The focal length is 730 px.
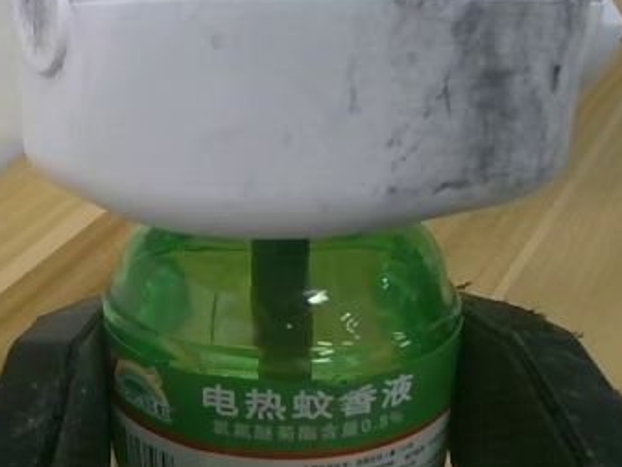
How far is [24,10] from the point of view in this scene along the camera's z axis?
6.4cm

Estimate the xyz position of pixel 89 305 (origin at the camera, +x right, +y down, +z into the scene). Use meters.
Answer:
(-0.027, 0.009, 0.086)

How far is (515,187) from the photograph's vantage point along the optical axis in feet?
0.21

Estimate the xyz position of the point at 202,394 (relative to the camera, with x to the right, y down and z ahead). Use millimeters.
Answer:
(-11, 16, 72)

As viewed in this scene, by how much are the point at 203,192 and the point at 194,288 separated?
1.8 cm

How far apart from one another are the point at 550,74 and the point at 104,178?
3.9cm

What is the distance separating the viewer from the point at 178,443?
75mm

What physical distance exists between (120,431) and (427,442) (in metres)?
0.03

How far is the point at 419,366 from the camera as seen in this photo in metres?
0.08

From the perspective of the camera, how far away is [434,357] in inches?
3.11

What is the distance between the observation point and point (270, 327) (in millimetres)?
71

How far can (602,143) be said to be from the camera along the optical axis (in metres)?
0.37

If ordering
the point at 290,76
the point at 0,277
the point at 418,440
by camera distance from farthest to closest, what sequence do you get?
1. the point at 0,277
2. the point at 418,440
3. the point at 290,76

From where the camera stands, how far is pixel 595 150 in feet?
1.20

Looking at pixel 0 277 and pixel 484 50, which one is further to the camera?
pixel 0 277

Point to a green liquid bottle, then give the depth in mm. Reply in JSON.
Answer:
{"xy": [274, 379], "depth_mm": 71}

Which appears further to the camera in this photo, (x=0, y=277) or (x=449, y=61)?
(x=0, y=277)

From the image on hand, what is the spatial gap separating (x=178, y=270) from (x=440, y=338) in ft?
0.10
